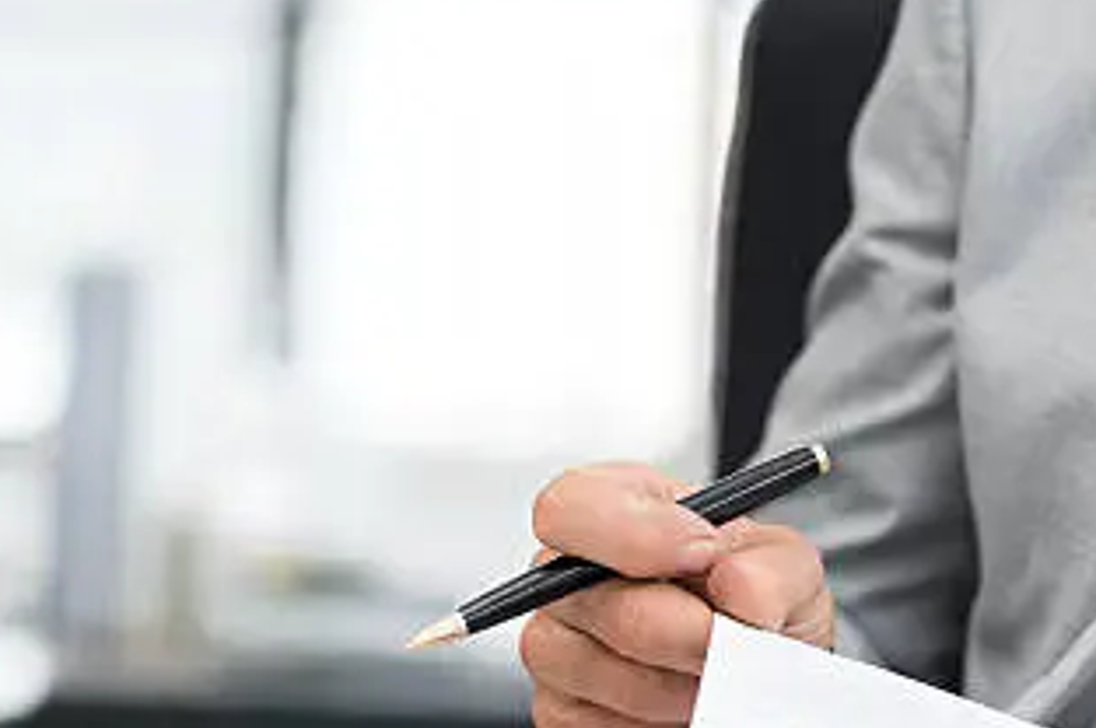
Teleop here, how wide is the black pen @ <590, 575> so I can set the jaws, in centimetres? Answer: 1
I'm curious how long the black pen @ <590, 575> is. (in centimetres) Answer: 15
